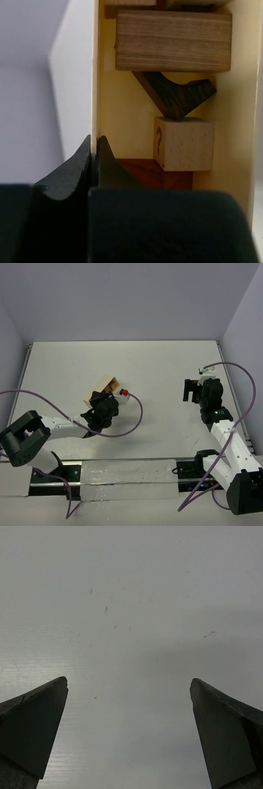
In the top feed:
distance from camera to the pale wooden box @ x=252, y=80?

It's 0.126 meters away.

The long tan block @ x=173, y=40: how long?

It comes to about 0.064 meters.

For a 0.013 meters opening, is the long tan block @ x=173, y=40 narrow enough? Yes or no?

No

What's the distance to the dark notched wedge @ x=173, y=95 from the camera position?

0.155 meters or so.

